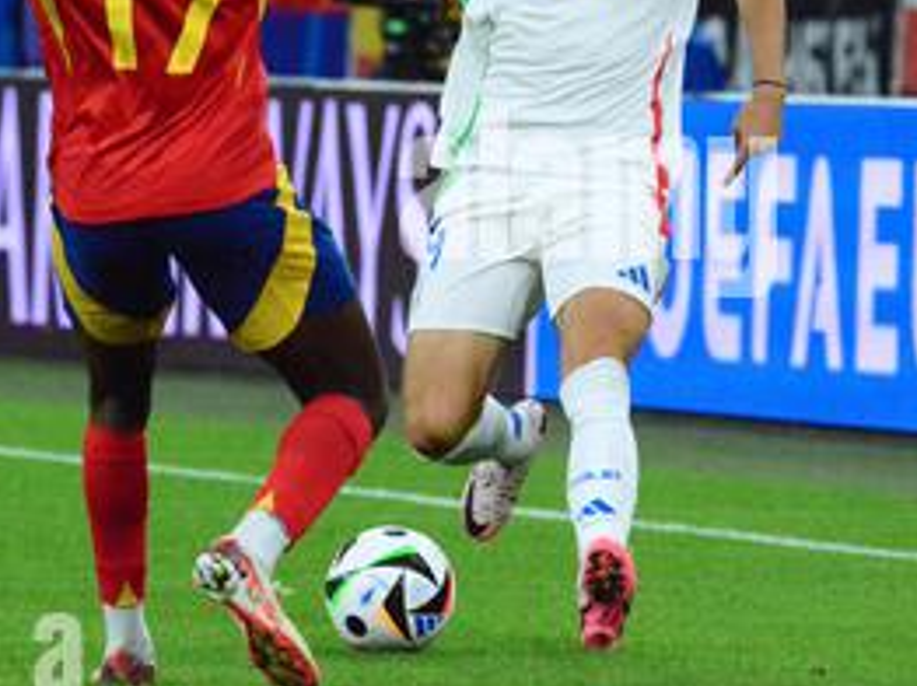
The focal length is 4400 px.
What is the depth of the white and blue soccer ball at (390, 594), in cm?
1006.2
